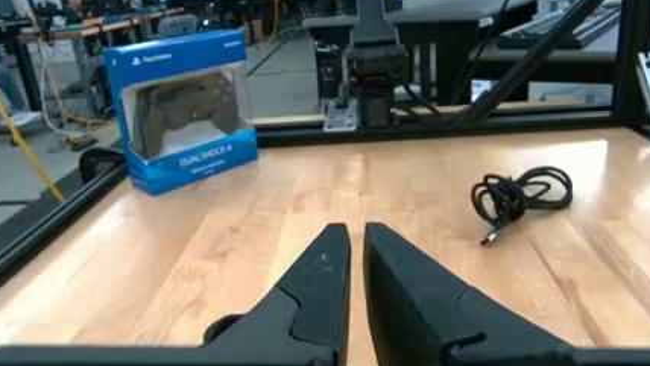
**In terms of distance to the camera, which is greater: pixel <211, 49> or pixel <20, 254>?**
Between pixel <211, 49> and pixel <20, 254>, the greater distance from the camera belongs to pixel <211, 49>.

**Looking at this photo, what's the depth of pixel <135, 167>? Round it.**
Relative to the camera, pixel <135, 167> sits at a depth of 62 cm.

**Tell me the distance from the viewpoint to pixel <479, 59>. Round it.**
The distance from the camera to pixel <479, 59> is 101 cm.

